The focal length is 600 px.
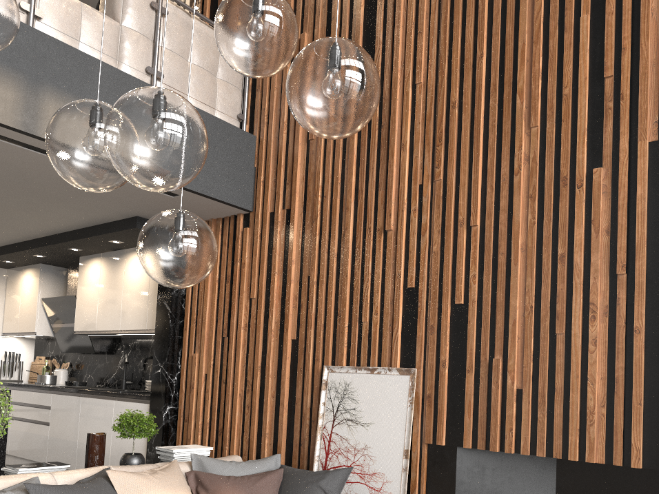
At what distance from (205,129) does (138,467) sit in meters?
2.51

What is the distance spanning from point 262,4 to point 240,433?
345 centimetres

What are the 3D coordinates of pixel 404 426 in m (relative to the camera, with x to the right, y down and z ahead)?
(0.46, 1.08, 3.53)

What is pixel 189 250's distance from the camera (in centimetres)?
177

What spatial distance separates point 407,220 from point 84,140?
8.50ft

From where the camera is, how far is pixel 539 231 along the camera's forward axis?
336cm

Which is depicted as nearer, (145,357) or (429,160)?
(429,160)

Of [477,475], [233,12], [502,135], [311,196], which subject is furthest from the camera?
[311,196]

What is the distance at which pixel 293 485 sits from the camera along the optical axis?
3416mm

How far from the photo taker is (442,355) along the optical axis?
3.52 meters

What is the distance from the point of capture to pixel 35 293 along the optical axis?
23.1ft

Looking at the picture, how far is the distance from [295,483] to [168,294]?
228 cm

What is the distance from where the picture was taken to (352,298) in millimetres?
4068

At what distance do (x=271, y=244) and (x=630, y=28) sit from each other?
2.64 metres

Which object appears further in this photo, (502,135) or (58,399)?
(58,399)

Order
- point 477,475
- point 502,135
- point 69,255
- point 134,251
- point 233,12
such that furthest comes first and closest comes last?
point 69,255, point 134,251, point 502,135, point 477,475, point 233,12

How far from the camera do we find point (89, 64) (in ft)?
12.8

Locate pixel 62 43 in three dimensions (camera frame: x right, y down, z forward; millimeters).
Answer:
(-1558, -1171, 3781)

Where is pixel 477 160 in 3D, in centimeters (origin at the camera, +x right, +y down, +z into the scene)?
(87, -50, 366)

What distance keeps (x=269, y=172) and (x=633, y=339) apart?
2887 mm

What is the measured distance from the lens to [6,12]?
1485 millimetres

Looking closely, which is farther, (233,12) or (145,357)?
(145,357)

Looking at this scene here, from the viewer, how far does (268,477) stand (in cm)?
343
